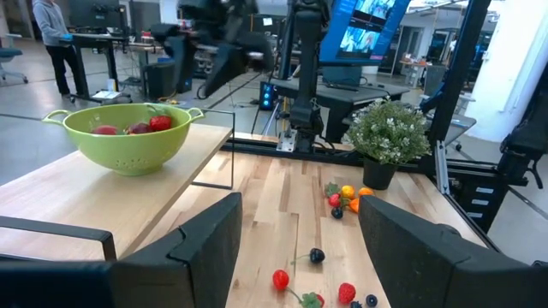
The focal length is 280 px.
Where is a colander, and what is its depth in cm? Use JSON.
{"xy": [128, 136], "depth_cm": 30.6}
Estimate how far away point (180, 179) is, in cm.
35.9
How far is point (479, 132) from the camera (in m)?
3.567
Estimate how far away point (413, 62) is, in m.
3.940
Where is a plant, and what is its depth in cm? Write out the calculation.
Location: (387, 133)
Opposite edges: (355, 114), (428, 151)
Apparent size = sqrt((428 - 355)**2 + (151 - 114)**2) = 82 px
Real size ~ 18.5 cm
Distance from the camera = focal length * real size / apparent size = 280 * 18.5 / 82 = 63.2 cm
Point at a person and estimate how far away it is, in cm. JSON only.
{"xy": [52, 34], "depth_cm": 312.7}
